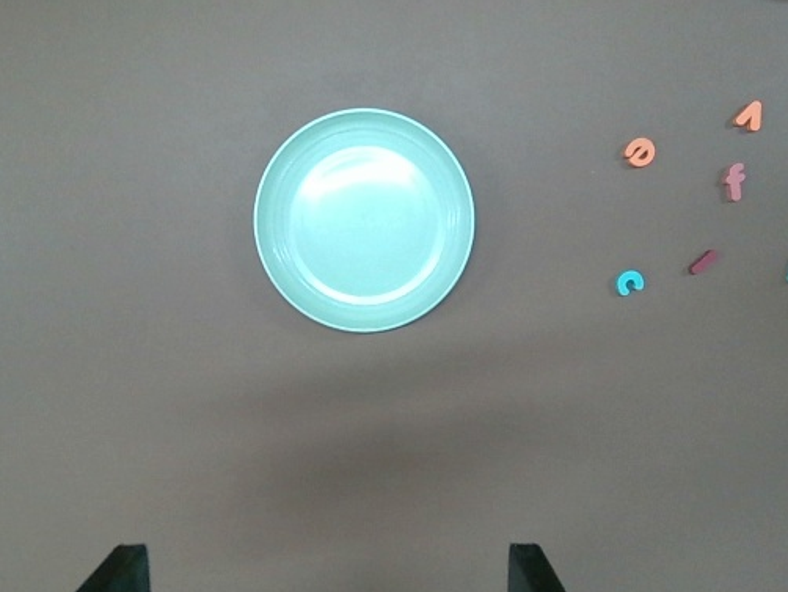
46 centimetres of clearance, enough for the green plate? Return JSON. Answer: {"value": true}
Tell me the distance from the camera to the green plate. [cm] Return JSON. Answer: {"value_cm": 56.4}
